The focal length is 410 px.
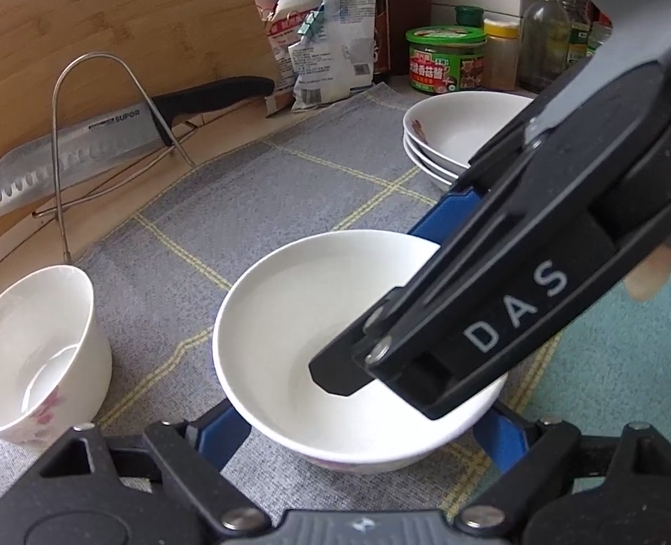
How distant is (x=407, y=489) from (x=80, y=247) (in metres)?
0.313

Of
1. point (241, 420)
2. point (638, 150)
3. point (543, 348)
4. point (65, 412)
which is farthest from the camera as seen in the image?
point (543, 348)

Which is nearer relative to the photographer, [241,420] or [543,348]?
[241,420]

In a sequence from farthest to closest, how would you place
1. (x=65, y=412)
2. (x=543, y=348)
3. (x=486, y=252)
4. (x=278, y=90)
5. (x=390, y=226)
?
(x=278, y=90)
(x=390, y=226)
(x=543, y=348)
(x=65, y=412)
(x=486, y=252)

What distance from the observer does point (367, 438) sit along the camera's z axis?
148mm

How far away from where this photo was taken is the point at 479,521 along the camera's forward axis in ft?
0.177

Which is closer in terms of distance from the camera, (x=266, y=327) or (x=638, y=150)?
(x=638, y=150)

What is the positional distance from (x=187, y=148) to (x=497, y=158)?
351 mm

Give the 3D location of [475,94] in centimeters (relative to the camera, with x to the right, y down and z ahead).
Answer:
(12.6, -16.7, 34.0)

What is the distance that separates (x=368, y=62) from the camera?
1.449 feet

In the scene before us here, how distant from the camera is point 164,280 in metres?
0.260

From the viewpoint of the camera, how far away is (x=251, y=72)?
376mm

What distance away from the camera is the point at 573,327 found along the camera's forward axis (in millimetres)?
200

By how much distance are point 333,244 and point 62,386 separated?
0.449 feet

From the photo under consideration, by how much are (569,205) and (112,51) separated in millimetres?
368

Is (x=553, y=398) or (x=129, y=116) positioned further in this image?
(x=129, y=116)

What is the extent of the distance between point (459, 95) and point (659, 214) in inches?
12.99

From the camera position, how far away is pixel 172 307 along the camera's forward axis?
24.0cm

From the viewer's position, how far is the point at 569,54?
0.458 meters

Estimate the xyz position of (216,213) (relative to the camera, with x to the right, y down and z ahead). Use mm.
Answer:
(-93, -46, 310)

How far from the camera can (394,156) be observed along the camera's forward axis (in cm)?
34.7

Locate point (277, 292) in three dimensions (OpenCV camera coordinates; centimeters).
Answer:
(-2.4, 0.8, 16.9)

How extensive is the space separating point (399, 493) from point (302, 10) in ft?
1.661
